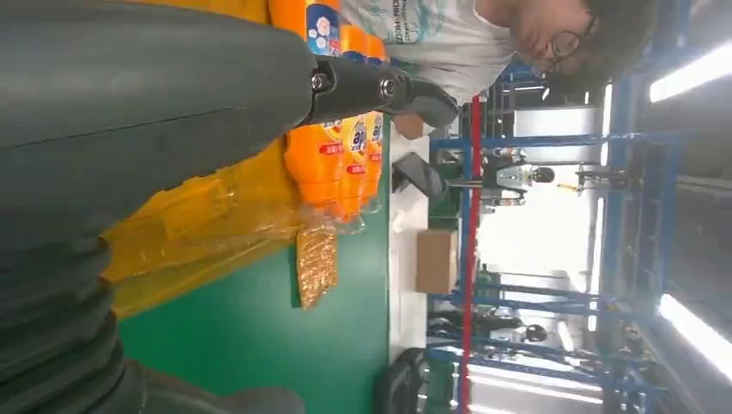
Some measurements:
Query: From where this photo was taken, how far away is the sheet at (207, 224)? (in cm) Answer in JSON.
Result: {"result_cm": 34.8}
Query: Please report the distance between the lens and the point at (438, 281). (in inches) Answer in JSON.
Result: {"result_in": 46.4}
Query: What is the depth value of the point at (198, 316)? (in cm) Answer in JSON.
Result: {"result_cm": 35.0}
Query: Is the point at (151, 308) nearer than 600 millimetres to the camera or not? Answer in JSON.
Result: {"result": true}
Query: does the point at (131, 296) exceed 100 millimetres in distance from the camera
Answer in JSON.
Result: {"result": true}
